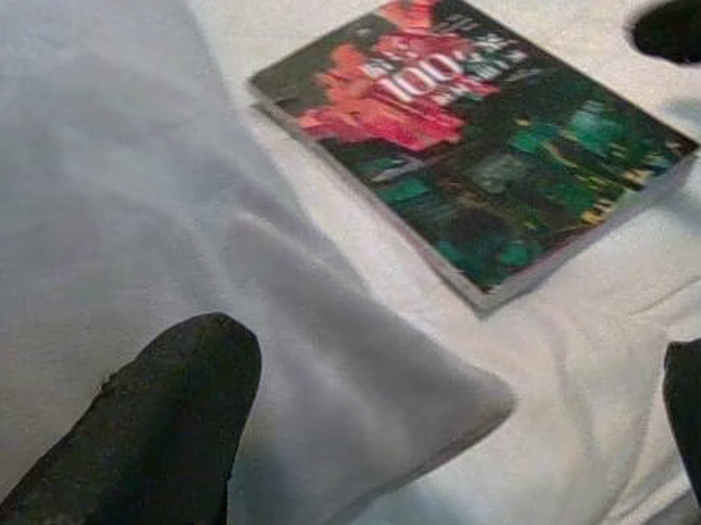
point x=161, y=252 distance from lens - 158 mm
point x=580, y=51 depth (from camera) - 405 mm
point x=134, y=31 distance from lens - 225 mm
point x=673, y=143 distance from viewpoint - 324 mm
